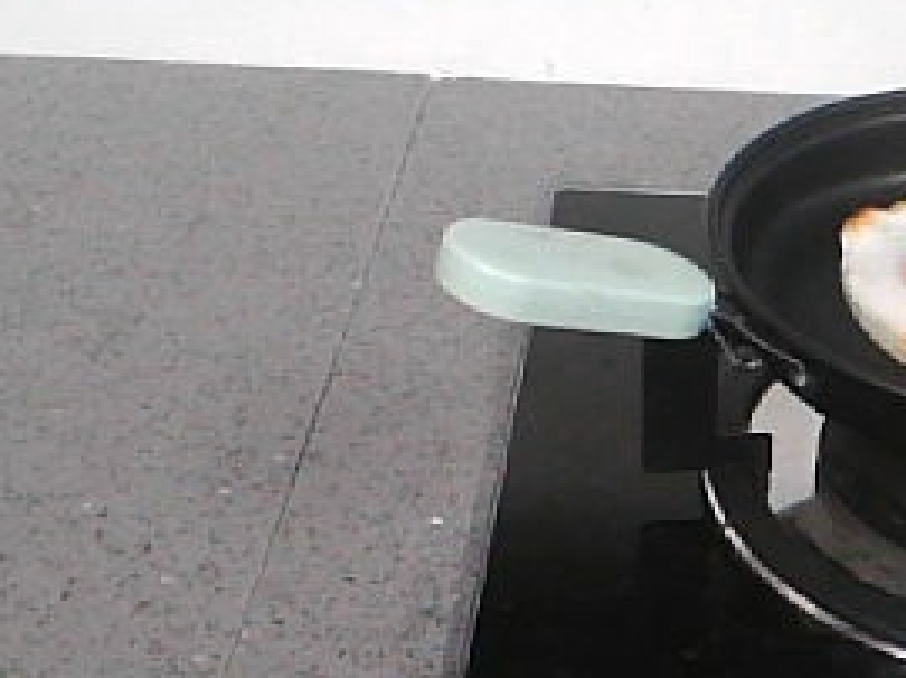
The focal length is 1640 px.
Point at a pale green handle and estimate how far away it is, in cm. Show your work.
Pixel: (518, 273)
Edges: (437, 262), (713, 297)
Apparent span = √((713 − 437)² + (297 − 262)²) = 278 px
True span ≈ 6.0 cm
Distance = focal length × true span / apparent span = 1640 × 6.0 / 278 = 35.4 cm
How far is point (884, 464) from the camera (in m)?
0.43
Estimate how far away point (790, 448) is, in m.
0.46
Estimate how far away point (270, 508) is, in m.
0.47
